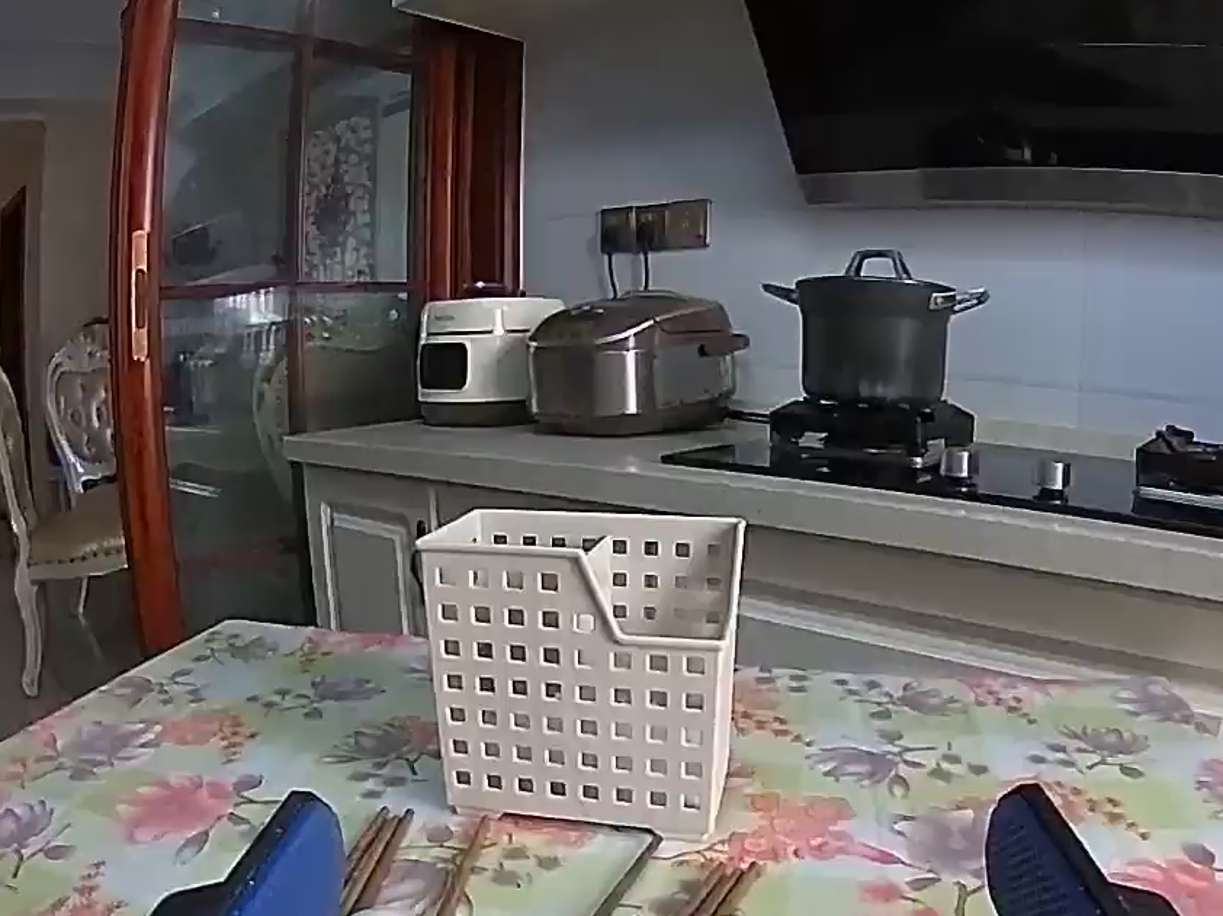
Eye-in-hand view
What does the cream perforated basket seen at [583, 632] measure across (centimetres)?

My estimate is 14.5 centimetres.

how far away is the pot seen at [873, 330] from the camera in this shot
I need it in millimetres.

It's about 1034 millimetres away.

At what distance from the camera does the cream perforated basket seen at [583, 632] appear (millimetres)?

Roughly 412 millimetres from the viewpoint.

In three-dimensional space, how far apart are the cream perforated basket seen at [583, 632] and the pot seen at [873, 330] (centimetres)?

75.4 centimetres or so.

